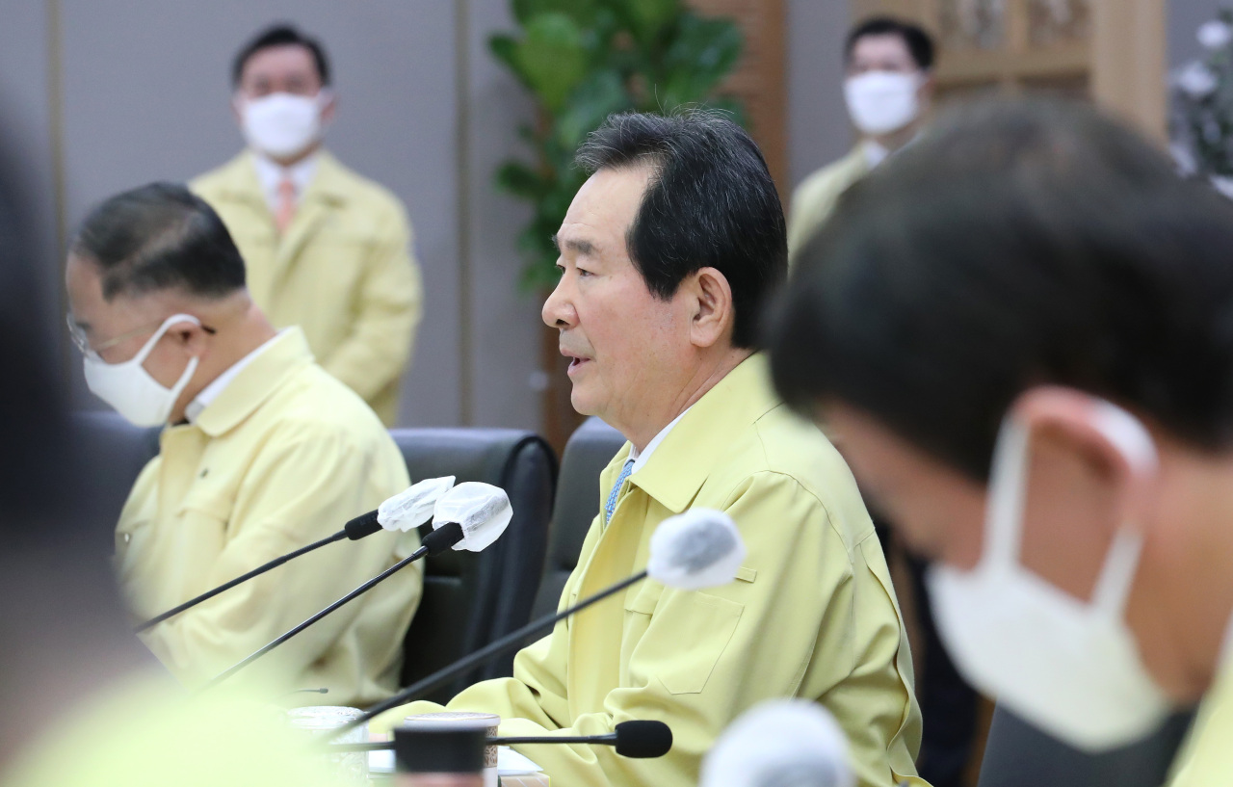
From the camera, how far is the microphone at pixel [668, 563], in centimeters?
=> 168.5
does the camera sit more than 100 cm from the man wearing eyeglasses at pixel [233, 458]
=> yes
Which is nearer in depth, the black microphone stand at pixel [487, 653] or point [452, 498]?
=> black microphone stand at pixel [487, 653]
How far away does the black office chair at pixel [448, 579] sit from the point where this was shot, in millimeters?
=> 2935
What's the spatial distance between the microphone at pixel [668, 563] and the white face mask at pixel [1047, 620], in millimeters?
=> 376
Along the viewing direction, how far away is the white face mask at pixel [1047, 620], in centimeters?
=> 139.7
